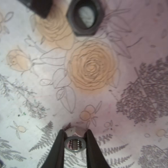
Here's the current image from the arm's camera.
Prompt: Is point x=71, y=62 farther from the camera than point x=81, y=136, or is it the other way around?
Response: Point x=81, y=136

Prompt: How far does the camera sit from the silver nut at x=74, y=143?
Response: 0.09 metres

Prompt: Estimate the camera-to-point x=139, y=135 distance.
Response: 0.11 metres

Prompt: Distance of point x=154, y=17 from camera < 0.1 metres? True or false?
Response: True

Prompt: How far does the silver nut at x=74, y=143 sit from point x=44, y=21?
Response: 0.10 metres

